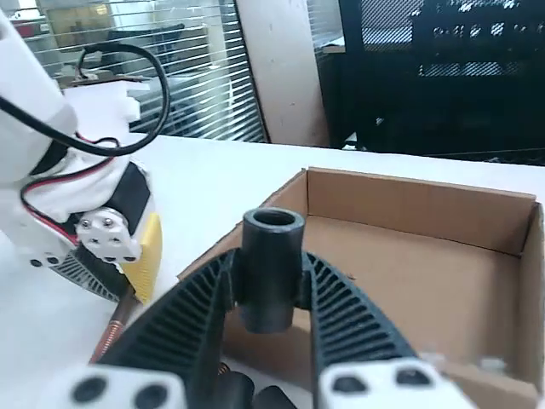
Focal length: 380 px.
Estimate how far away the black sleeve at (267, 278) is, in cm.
11.8
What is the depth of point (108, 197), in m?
0.18
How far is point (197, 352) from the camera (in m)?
0.08
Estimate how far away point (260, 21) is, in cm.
87.6
